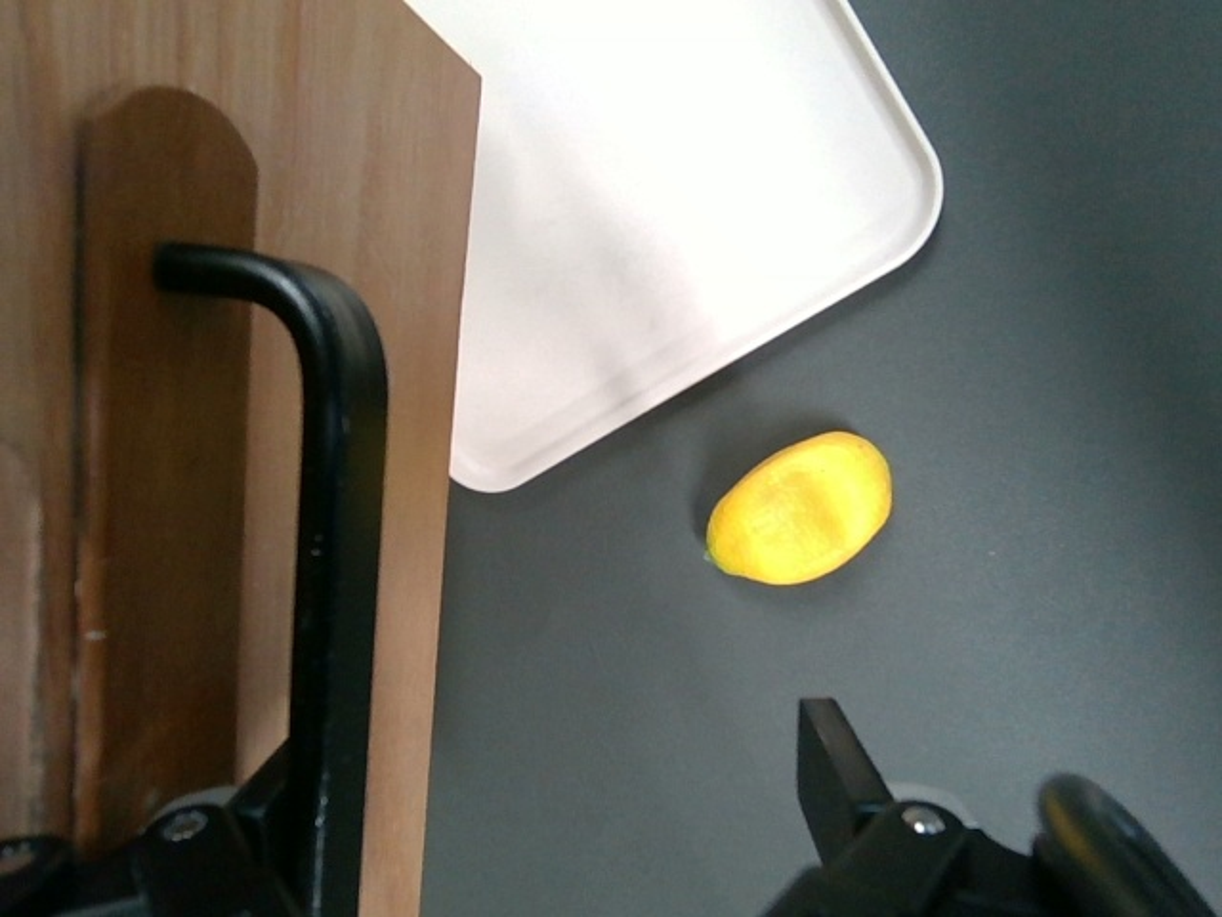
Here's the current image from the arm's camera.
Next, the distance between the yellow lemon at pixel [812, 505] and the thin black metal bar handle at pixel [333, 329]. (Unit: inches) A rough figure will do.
Around 9 inches.
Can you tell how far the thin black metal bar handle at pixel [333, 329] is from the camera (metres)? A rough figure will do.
0.10 metres from the camera.
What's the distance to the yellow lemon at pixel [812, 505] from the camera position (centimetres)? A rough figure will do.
Roughly 30 centimetres from the viewpoint.
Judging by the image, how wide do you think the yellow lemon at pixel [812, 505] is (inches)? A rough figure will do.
I'd estimate 2 inches.
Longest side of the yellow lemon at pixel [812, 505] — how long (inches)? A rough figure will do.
Somewhere around 3 inches.
